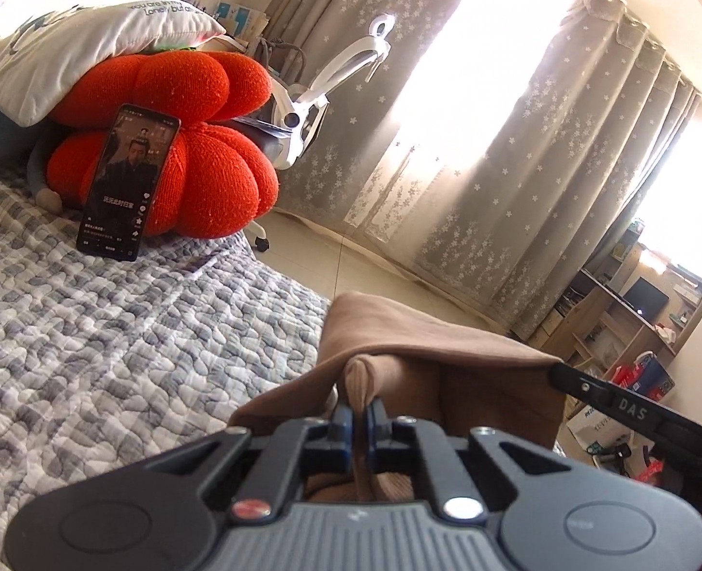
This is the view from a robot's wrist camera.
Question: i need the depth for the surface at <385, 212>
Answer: 6.9 feet

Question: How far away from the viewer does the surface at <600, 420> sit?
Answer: 4.7 feet

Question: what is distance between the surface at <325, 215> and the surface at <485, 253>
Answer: 3.2 feet

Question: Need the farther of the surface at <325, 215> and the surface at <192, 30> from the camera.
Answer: The surface at <325, 215>

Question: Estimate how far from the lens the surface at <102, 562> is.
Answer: 0.1 feet

